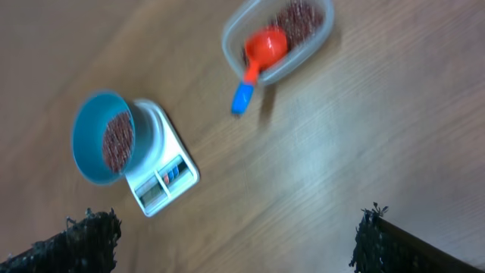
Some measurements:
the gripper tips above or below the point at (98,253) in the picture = above
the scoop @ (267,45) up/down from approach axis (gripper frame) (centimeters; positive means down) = -4.0
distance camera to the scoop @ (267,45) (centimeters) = 38.4
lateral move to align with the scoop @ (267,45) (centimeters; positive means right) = 3.9
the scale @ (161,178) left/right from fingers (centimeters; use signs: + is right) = -15.9
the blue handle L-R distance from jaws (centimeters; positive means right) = 0.5
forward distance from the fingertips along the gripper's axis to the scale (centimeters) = 33.2
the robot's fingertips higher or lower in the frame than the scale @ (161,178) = lower
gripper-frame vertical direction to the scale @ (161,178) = down
